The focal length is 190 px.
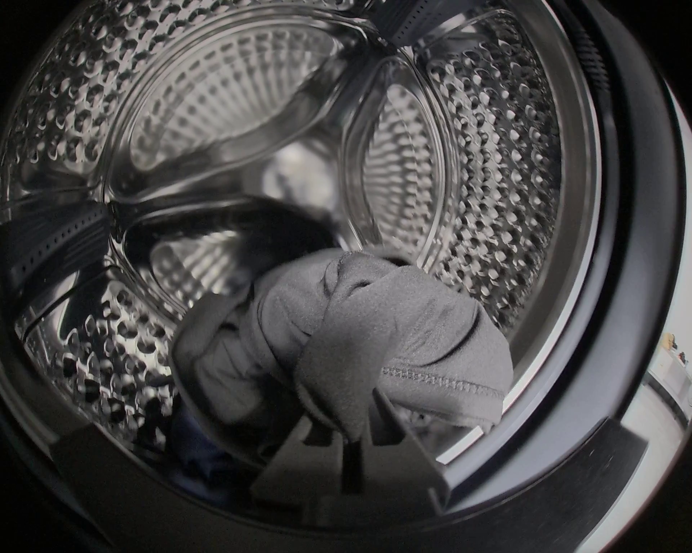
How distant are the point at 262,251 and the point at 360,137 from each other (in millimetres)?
171

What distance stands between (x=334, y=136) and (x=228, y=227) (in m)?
0.150

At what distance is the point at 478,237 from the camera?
9.47 inches

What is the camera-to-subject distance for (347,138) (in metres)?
0.173

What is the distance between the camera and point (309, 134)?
157mm

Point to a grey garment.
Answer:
(403, 339)

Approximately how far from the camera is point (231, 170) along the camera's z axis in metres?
0.154

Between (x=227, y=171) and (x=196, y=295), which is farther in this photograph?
(x=196, y=295)

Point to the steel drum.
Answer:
(215, 108)

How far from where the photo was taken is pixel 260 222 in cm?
18.8

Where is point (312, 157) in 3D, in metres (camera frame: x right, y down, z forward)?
(-0.033, -0.122, 0.168)

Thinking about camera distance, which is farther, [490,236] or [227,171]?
[490,236]

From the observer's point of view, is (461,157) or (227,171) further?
(461,157)

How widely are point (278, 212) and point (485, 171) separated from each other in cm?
28.2

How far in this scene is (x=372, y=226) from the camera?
0.237m

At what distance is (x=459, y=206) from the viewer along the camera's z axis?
26.4 cm

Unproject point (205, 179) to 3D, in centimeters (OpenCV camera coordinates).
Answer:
(-14.4, -10.1, 15.2)

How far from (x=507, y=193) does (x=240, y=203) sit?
0.324 meters

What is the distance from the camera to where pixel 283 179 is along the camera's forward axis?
0.172 m
